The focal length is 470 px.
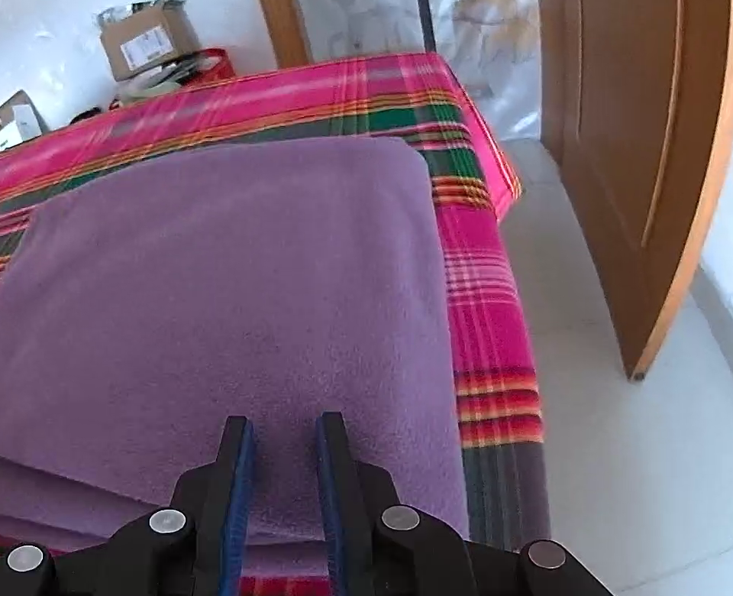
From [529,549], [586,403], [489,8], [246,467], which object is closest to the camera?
[529,549]

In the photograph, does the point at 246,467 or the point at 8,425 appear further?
the point at 8,425

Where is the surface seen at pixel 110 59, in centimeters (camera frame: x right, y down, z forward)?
(-62.9, -62.4, 96.2)

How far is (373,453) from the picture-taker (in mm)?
118

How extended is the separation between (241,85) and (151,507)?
442 mm

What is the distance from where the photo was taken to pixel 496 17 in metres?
1.343

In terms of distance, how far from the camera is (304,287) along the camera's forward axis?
0.492 feet

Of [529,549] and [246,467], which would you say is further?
[246,467]

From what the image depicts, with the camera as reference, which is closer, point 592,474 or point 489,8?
point 592,474

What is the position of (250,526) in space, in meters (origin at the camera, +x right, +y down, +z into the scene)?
(-0.028, 0.060, 0.110)

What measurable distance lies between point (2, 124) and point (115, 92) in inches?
16.49

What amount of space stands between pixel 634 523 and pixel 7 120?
75.26 inches

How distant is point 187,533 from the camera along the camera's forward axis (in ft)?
0.228

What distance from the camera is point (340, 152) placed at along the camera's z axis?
0.646 feet

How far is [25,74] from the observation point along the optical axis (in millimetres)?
1045

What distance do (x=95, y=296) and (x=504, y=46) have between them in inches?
64.74

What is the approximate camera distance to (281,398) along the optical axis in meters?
0.127

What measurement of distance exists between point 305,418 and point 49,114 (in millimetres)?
1539

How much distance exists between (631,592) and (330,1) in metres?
1.690

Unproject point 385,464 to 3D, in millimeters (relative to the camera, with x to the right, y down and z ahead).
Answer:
(6, 43, 117)

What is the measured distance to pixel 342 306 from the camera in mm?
146

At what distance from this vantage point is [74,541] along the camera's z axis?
0.124 metres

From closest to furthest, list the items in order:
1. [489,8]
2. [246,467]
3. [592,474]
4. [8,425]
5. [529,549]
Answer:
[529,549], [246,467], [8,425], [592,474], [489,8]
